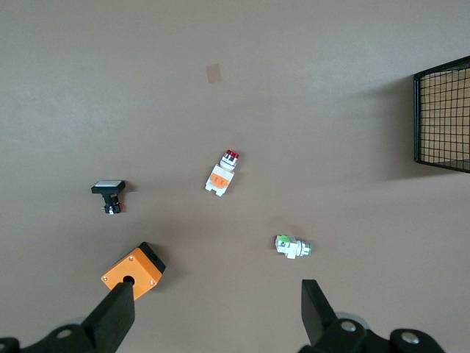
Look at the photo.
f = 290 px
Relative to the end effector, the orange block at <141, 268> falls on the left.
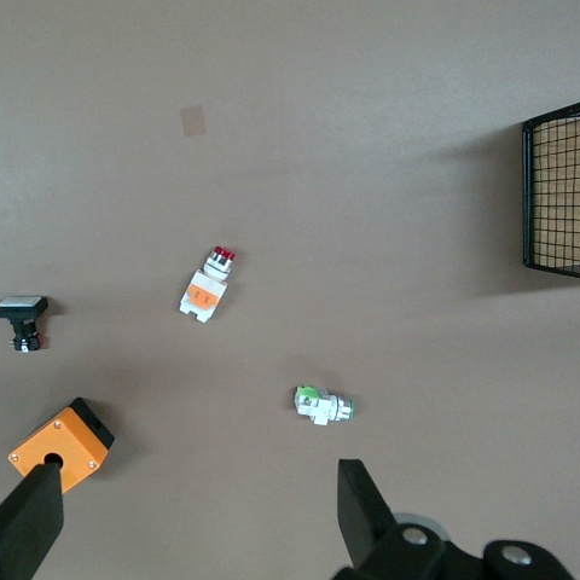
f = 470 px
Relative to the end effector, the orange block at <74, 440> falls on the left.
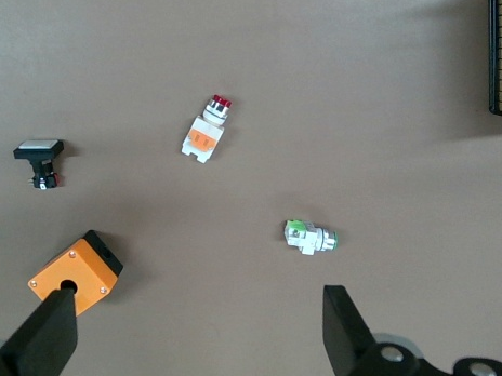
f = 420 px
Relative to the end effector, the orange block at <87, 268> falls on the left.
